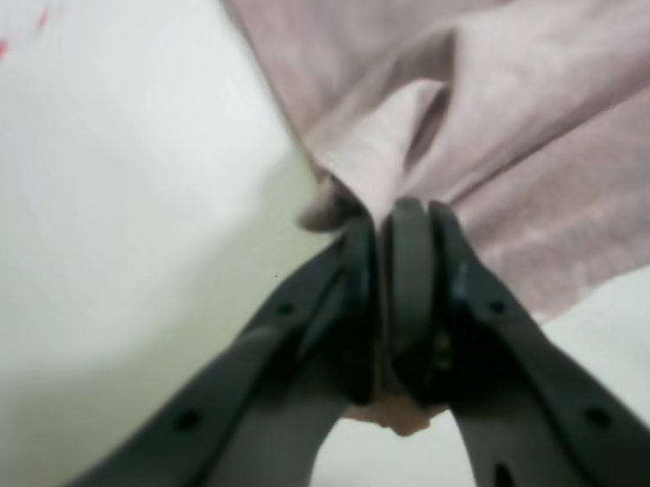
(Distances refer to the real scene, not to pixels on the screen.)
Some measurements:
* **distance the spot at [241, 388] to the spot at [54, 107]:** 27.3 cm.
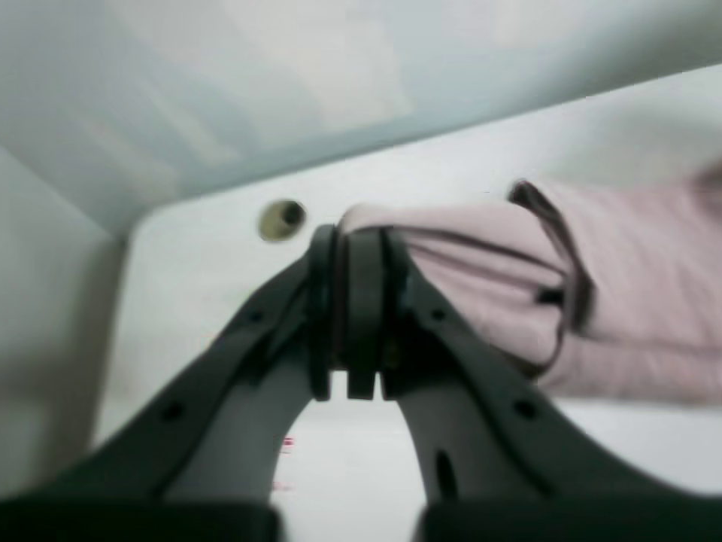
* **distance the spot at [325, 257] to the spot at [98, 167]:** 51.2 cm.
